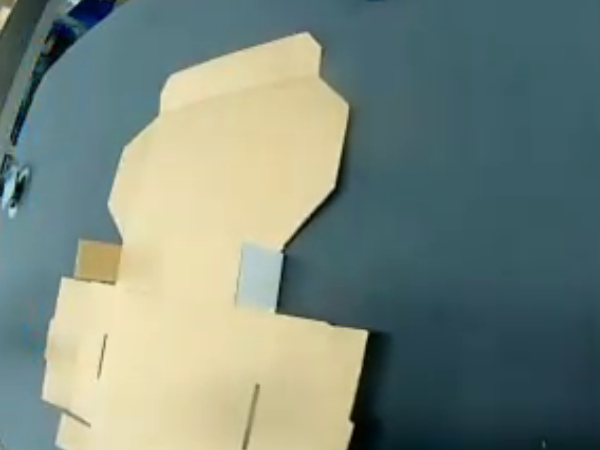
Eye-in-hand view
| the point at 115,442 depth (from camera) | 33 centimeters |
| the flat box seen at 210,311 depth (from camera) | 31 centimeters |
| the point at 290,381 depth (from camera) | 26 centimeters |
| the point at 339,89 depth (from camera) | 31 centimeters |
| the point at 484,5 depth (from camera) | 26 centimeters |
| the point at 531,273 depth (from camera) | 20 centimeters |
